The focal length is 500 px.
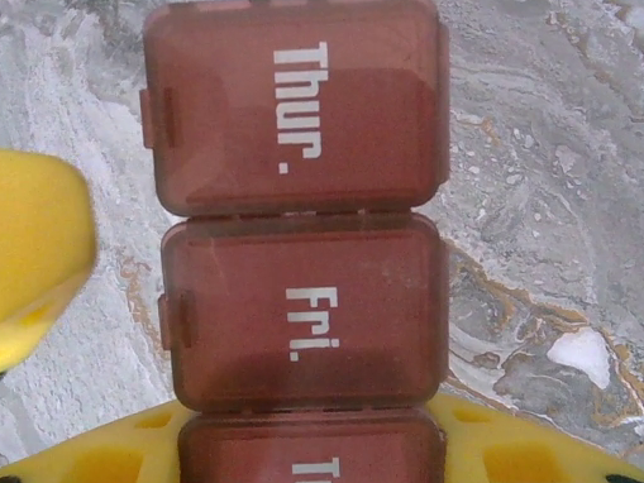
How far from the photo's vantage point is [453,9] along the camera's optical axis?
22.7 centimetres

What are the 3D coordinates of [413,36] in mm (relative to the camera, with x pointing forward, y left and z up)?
(62, -11, 26)

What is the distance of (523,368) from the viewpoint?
0.191m

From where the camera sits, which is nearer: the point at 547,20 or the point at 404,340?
the point at 404,340

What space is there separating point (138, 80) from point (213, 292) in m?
0.265

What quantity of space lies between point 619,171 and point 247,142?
178 millimetres

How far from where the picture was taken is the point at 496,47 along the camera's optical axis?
217 millimetres

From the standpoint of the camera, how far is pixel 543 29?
211mm

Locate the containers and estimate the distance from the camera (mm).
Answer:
(301, 219), 67 mm

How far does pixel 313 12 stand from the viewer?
0.201 ft

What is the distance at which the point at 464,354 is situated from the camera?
0.653 feet

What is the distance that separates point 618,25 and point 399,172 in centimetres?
19.2

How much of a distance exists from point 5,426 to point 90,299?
0.092 metres

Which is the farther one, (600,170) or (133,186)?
(133,186)

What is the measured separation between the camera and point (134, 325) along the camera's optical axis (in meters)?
0.259

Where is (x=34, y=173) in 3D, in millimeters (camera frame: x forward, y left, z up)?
(65, 39, 9)

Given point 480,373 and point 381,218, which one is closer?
point 381,218

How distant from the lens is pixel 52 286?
2.63 inches
